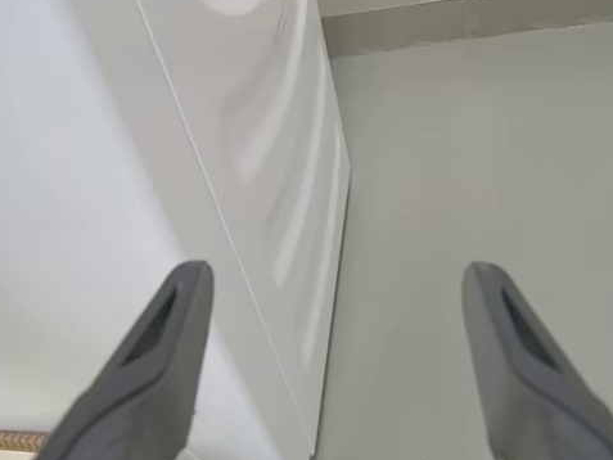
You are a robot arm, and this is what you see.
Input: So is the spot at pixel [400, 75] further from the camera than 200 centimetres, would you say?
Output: No
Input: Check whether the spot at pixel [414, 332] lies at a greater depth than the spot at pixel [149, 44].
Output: Yes
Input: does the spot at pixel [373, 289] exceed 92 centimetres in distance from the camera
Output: No
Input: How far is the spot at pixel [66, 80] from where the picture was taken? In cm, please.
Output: 24.5
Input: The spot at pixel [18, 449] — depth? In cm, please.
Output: 43.4
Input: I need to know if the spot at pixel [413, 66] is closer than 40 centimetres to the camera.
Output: No
